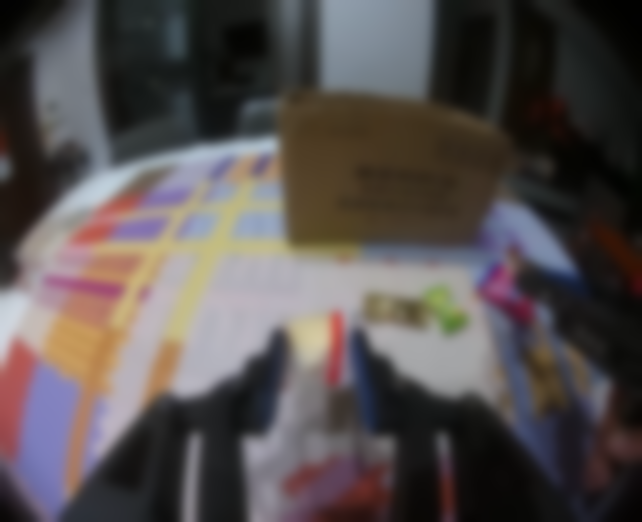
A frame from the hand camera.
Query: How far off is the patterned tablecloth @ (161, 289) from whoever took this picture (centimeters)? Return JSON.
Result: {"estimate_cm": 22.6}
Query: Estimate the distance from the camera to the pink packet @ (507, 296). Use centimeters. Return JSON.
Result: {"estimate_cm": 19.6}
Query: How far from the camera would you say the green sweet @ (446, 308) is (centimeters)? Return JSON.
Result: {"estimate_cm": 19.5}
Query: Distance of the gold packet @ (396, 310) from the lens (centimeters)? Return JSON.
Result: {"estimate_cm": 19.9}
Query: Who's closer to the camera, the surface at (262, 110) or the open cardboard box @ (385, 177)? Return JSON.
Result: {"estimate": "open cardboard box @ (385, 177)"}
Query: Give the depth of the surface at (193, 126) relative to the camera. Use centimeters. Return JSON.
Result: {"estimate_cm": 128.9}
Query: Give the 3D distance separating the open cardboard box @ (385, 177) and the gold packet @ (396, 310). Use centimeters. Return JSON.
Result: {"estimate_cm": 11.9}
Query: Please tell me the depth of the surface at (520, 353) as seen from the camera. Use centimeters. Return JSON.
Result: {"estimate_cm": 16.9}
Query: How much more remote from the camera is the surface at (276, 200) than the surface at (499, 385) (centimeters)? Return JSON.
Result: {"estimate_cm": 19.2}
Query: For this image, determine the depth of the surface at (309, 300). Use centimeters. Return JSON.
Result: {"estimate_cm": 21.9}
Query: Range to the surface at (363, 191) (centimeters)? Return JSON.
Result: {"estimate_cm": 21.8}
